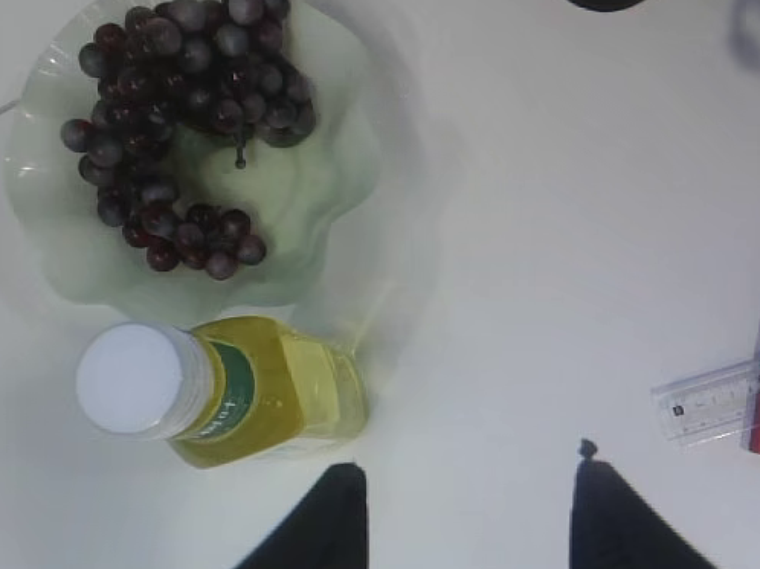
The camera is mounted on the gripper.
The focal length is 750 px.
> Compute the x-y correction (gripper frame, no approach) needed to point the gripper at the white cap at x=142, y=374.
4.2 in left, 1.4 in down
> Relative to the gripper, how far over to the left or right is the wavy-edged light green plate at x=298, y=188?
4.1 in left
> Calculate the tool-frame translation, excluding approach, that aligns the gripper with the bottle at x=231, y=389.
3.5 in left, 2.1 in down
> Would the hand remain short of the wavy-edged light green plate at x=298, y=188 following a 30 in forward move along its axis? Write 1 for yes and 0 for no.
0
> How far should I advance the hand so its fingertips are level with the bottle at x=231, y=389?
6.1 in
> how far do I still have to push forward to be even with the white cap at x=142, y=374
5.0 in
